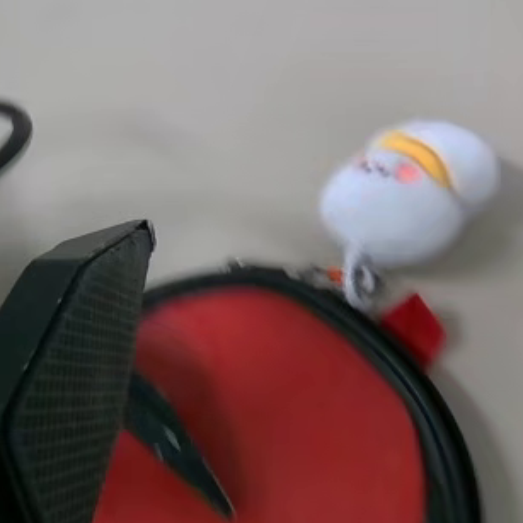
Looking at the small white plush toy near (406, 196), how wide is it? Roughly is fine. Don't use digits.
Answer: Seven centimetres.
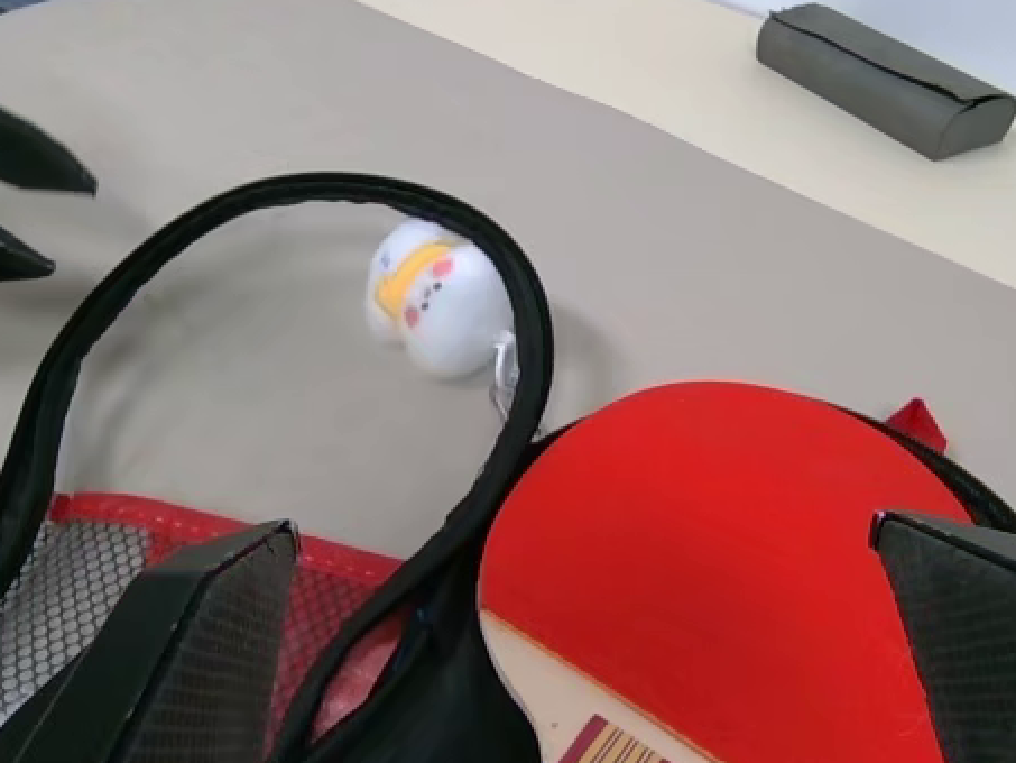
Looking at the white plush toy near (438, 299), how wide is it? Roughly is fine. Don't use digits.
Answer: Six centimetres.
